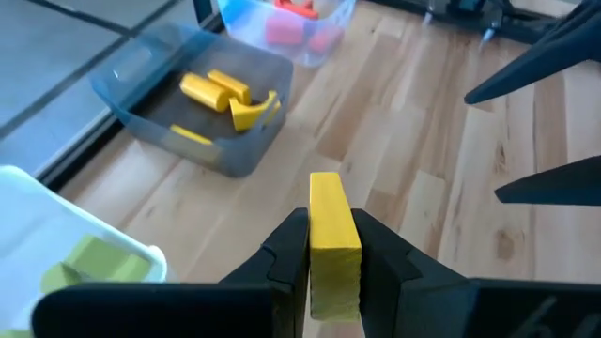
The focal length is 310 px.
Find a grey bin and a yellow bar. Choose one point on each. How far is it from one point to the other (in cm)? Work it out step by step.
Grey bin: pixel (154, 112), depth ≈ 40.6 cm
Yellow bar: pixel (332, 241), depth ≈ 8.3 cm
Difference in the image plane ≈ 22.9 cm
Depth difference = 40.6 − 8.3 = 32.3 cm
Straight-line distance = √(difference in the image plane² + depth difference²) = √(22.9² + 32.3²) = 39.6 cm
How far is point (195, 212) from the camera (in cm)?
33.4
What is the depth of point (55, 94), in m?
1.634
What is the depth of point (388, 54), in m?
0.499
